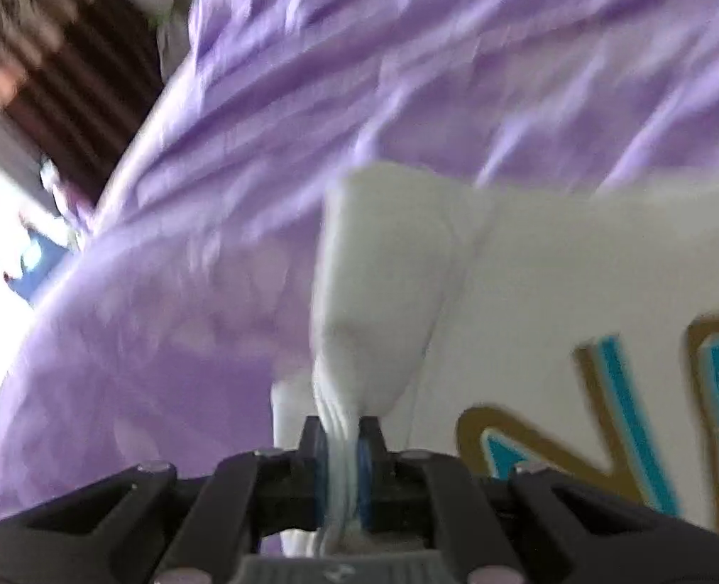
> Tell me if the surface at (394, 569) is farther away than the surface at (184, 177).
No.
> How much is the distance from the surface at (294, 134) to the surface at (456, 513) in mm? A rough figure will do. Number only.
363
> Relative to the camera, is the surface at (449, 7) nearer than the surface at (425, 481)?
No.
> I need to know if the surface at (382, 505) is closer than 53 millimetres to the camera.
No.
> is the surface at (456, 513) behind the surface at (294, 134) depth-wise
No.
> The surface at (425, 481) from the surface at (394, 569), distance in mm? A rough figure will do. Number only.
29
